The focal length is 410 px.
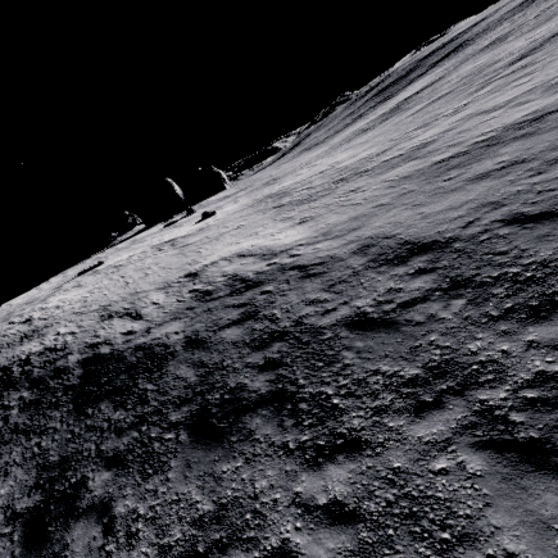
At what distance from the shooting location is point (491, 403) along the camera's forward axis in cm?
571

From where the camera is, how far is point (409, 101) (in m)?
44.9

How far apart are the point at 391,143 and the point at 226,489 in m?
23.8

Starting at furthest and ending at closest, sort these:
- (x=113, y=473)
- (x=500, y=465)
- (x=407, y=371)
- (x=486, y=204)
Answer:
(x=486, y=204) > (x=113, y=473) > (x=407, y=371) > (x=500, y=465)

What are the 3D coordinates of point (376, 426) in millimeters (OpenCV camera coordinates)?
(1475, 2273, 6384)

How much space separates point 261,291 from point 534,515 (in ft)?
32.3

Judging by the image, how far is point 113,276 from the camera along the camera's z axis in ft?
84.5

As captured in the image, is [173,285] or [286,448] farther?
[173,285]

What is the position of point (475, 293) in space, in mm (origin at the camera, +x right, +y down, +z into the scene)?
(3664, 273, 7966)

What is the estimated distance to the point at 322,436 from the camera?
267 inches

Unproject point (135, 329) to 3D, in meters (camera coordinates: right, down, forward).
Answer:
(-5.60, 1.95, 15.55)

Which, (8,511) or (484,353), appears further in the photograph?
(8,511)

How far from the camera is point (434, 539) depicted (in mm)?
4618

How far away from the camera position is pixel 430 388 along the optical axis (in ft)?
21.3

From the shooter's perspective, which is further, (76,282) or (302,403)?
(76,282)

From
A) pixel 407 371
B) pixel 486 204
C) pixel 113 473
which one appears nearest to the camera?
pixel 407 371

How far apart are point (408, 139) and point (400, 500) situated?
22344mm

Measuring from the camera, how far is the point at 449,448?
5.45 m

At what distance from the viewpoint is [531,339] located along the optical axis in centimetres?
632

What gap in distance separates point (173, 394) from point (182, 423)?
4.61 ft

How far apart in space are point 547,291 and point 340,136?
2183 inches

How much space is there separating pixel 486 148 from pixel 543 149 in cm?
286

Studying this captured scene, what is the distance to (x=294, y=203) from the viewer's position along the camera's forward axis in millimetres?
23614
